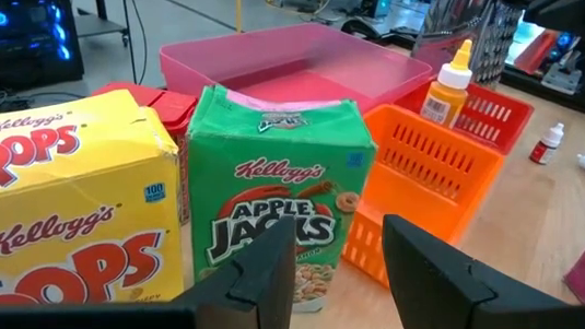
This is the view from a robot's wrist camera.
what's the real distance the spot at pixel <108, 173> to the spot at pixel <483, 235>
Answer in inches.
11.0 inches
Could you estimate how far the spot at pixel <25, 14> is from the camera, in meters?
1.832 meters
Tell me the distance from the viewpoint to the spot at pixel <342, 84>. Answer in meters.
0.494 meters
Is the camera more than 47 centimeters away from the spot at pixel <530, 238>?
No
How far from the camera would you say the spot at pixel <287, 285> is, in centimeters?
8.5 centimeters
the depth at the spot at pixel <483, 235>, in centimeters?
28.2 centimeters
